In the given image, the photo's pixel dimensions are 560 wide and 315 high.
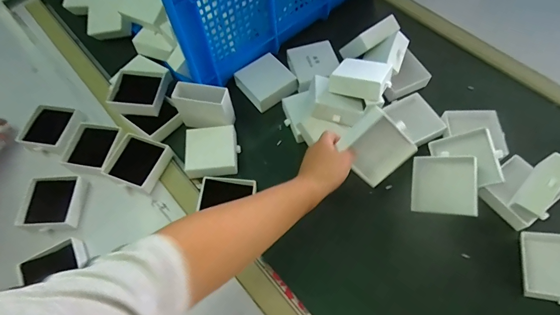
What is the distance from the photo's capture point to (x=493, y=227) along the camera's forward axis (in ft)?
1.776

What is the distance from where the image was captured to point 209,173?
23.83 inches

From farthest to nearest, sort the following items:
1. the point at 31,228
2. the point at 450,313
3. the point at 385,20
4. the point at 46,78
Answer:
the point at 46,78 > the point at 385,20 > the point at 31,228 > the point at 450,313

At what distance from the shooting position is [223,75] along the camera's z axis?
0.680 metres

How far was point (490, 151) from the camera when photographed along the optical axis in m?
0.530

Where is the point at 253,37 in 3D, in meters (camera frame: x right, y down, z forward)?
(-0.053, -0.244, 0.686)

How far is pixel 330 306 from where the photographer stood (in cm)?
54.6

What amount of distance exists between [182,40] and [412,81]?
0.434 meters

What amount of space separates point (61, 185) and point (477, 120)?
2.493 ft

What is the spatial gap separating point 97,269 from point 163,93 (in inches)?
18.66

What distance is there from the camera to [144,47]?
0.769 metres

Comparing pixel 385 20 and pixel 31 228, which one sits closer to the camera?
pixel 31 228

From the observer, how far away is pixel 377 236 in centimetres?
57.3

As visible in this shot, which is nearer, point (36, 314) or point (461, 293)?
point (36, 314)

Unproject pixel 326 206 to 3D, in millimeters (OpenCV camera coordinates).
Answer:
(80, 85, 586)

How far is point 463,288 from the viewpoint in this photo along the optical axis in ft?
1.691

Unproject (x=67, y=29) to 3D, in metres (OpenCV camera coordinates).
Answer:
(-0.607, -0.366, 0.969)

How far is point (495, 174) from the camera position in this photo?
0.521 meters

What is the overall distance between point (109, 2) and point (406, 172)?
80.7cm

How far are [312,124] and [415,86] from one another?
22.3 cm

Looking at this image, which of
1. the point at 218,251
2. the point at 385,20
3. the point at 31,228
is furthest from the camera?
the point at 385,20

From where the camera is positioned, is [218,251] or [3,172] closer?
[218,251]

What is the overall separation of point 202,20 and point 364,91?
0.295 metres
